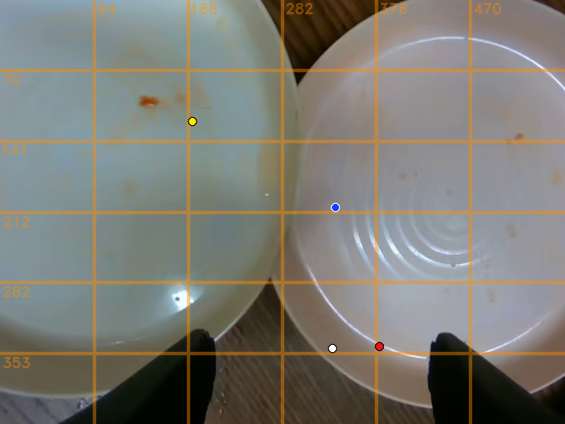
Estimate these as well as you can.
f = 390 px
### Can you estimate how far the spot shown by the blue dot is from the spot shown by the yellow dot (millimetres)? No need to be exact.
Approximately 77 millimetres

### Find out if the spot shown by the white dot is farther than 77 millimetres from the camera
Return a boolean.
True

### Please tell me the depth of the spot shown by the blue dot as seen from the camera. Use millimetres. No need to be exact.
Approximately 186 millimetres

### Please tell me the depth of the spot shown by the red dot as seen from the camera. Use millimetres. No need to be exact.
Approximately 191 millimetres

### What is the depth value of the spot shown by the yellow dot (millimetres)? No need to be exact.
Approximately 183 millimetres

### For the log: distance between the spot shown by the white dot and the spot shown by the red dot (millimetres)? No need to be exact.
Approximately 27 millimetres

